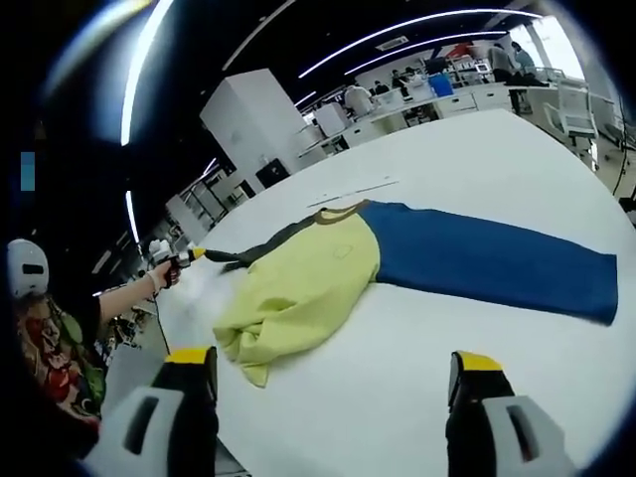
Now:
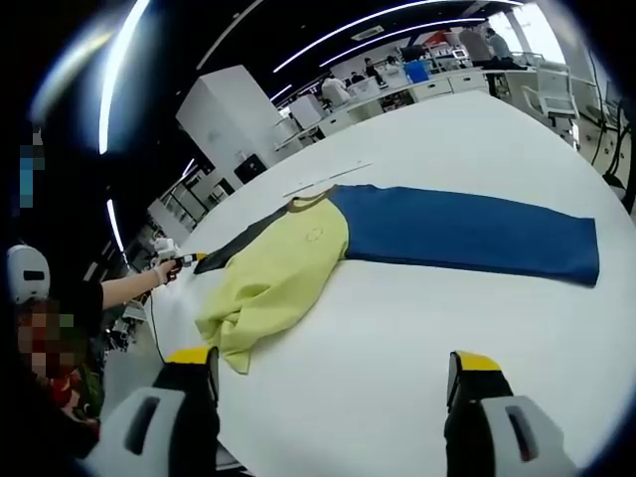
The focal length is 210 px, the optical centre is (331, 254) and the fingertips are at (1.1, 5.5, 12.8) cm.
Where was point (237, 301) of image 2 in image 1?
[258, 312]
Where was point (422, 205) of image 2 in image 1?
[452, 230]
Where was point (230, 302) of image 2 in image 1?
[251, 313]
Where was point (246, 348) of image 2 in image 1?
[266, 362]
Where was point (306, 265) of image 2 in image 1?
[334, 284]
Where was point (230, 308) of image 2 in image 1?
[251, 319]
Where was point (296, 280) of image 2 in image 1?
[323, 299]
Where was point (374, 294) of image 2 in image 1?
[403, 321]
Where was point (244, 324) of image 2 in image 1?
[266, 338]
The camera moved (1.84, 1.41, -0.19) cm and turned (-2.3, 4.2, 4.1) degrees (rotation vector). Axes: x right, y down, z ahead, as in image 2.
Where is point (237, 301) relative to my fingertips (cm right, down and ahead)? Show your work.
In image 1: (258, 312)
Lens distortion: small
Corrected for the turn = (258, 312) rotated by (2.3, -4.2, -4.1) degrees = (245, 310)
Parallax in y = 310 - 301 = 9 px, too small to triangulate
Depth: about 28.5 cm
Right of the camera: about -14.1 cm
Down from the camera: about 7.0 cm
From the fingertips = (right, down, depth) - fingertips = (-14.1, 7.0, 28.5) - (1.1, 5.5, 12.8) = (-15.2, 1.5, 15.7) cm
If I closed now, would that point be between the fingertips? no
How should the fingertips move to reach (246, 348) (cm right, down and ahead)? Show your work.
In image 1: (266, 362)
Lens distortion: too large to triangulate
Depth: about 23.6 cm
Right of the camera: about -10.9 cm
Down from the camera: about 12.1 cm
From the fingertips = (right, down, depth) - fingertips = (-10.9, 12.1, 23.6) - (1.1, 5.5, 12.8) = (-12.0, 6.6, 10.8) cm
If I closed now, would that point be between the fingertips? no
